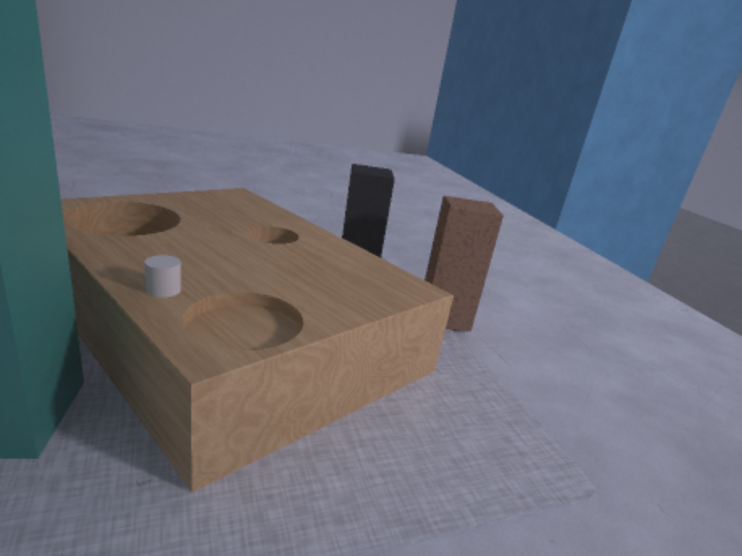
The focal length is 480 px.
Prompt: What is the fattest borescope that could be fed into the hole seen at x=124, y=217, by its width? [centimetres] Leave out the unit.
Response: 5.5

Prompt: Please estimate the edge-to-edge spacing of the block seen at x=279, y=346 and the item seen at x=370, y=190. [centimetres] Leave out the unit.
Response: 2.4

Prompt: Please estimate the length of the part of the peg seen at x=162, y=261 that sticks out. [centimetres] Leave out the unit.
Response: 1.2

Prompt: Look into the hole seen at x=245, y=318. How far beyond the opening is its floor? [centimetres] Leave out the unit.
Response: 0.6

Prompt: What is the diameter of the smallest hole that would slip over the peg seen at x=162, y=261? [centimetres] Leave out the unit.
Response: 1.3

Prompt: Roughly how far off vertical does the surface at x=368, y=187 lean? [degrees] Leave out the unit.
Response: 0

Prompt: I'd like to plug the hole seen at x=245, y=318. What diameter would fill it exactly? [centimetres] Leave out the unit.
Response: 4.3

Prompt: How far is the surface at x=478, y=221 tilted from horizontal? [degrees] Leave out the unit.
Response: 89

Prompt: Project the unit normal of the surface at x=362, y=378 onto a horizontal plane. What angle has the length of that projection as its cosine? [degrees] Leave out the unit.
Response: 0

